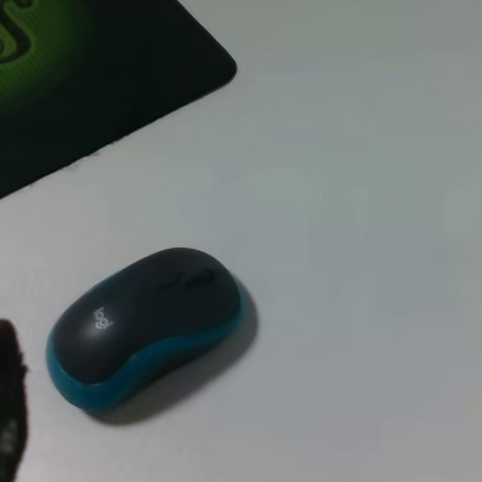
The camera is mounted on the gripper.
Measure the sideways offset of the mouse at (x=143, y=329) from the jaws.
2.9 in left
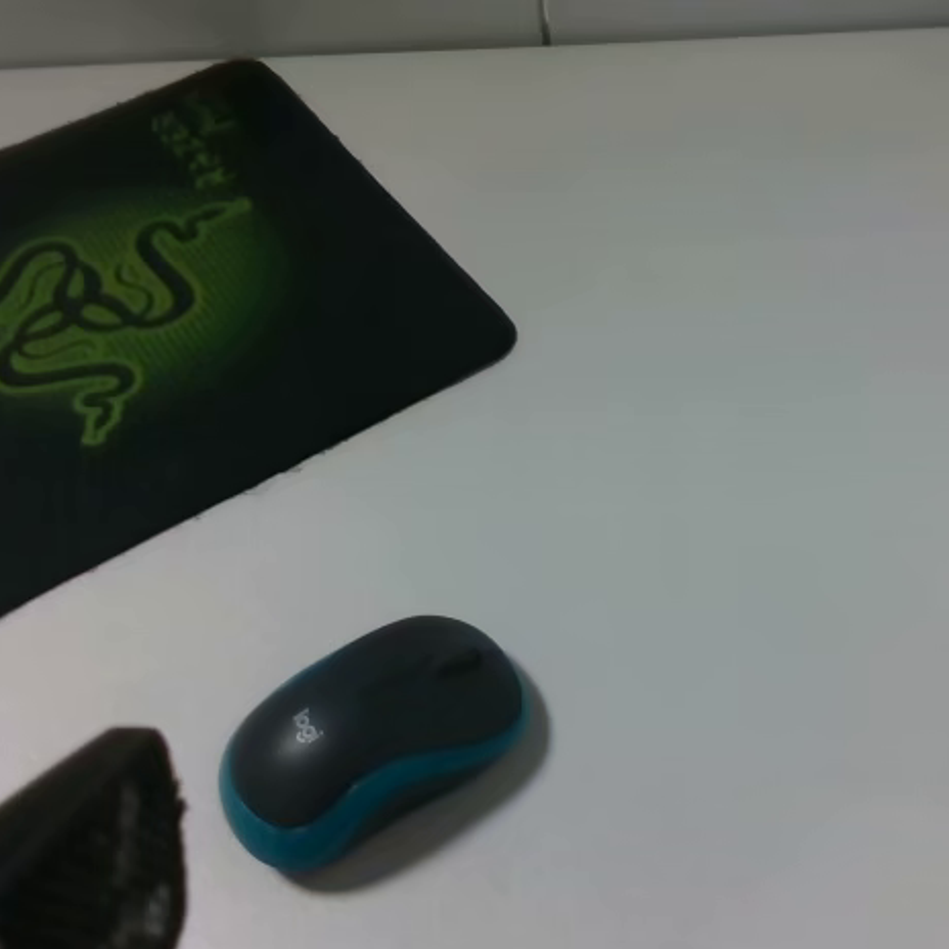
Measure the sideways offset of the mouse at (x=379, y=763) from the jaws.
2.8 in left
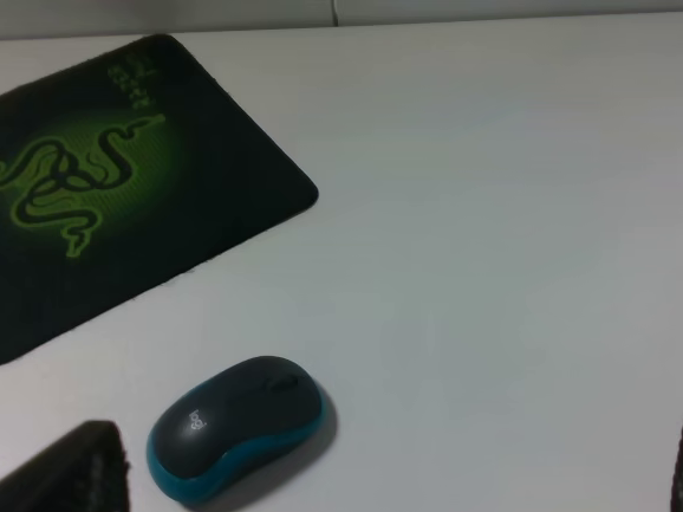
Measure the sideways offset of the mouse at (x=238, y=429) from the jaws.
2.9 in left
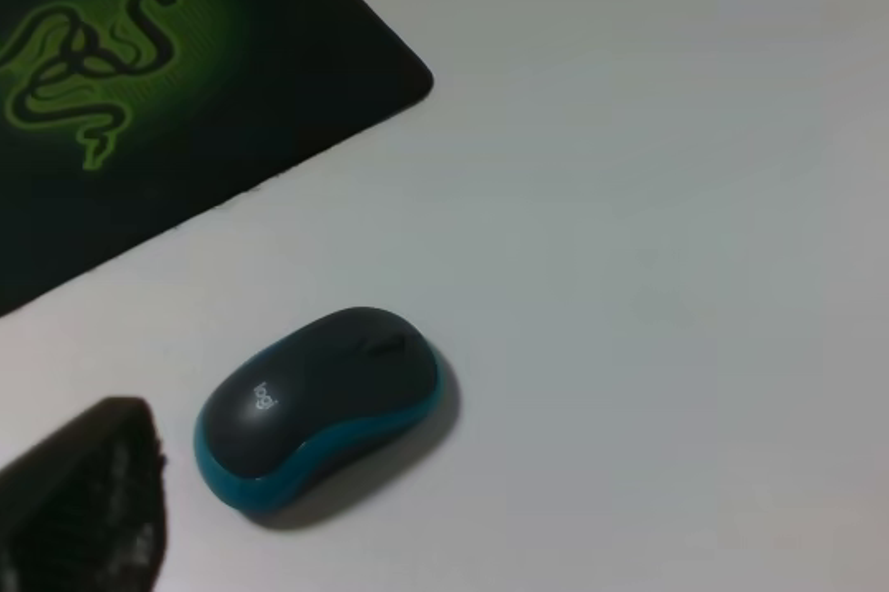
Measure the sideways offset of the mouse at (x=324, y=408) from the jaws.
2.8 in left
